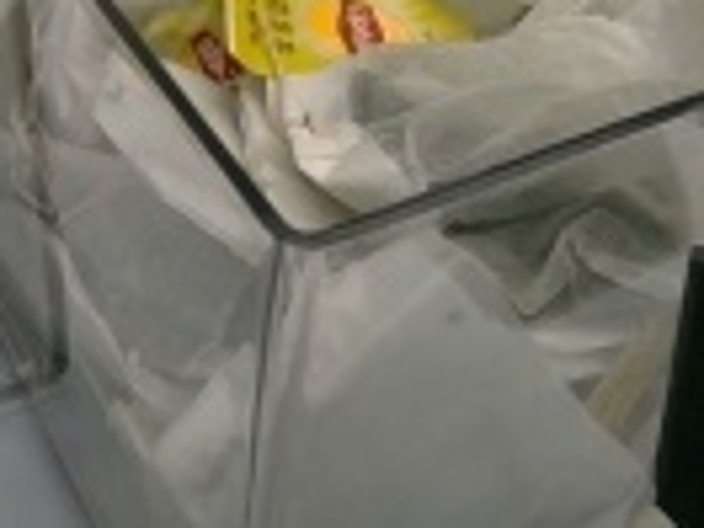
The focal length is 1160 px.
Prompt: Which has the larger distance to the camera, the spot at [264, 317] or the spot at [237, 509]?
Response: spot at [237, 509]

Prompt: Of the spot at [120, 482] and the spot at [56, 461], which has the smaller depth?
Response: spot at [120, 482]

Prompt: Which is farther away in this picture, the spot at [93, 472] or the spot at [264, 504]?
Response: spot at [93, 472]

